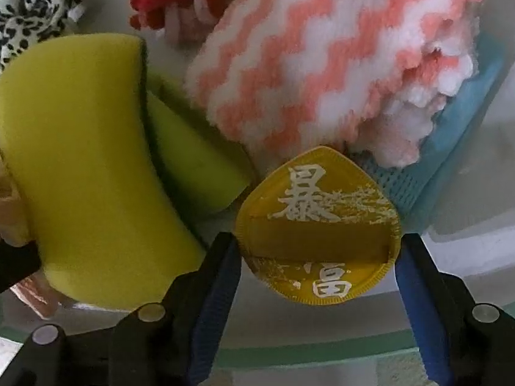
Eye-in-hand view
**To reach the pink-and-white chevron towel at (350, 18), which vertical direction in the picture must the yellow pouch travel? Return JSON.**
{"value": "up"}

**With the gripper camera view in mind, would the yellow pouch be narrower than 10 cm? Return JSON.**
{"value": true}

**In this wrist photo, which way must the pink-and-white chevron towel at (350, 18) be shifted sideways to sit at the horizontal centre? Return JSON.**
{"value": "left"}

